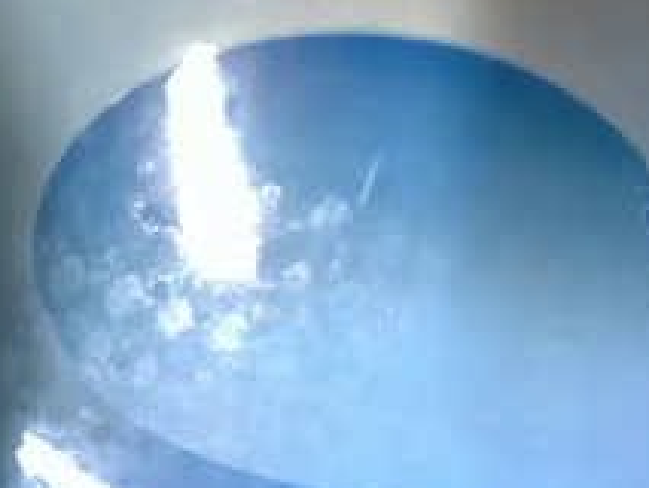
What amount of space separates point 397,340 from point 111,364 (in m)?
0.023

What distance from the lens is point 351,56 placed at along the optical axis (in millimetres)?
68

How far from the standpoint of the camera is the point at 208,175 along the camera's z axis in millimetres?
72

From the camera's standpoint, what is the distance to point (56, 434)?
85 millimetres

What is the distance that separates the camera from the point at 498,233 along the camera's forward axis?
0.245 feet

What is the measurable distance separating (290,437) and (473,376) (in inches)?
0.65

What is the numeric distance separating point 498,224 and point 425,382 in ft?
0.052

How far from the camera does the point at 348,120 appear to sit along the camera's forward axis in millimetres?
70

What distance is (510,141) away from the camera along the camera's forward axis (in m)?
0.071

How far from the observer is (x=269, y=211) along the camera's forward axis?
0.074 m

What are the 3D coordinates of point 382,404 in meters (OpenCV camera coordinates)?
(0.005, 0.013, 0.084)

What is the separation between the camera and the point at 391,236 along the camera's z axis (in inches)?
2.95

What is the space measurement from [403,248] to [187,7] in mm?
24

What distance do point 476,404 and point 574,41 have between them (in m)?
0.032

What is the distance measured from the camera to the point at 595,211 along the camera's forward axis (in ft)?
0.242

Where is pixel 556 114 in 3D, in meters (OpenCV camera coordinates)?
(0.017, -0.009, 0.070)

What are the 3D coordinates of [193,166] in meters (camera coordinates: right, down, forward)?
(-0.009, -0.006, 0.072)

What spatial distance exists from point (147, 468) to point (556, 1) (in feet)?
0.170
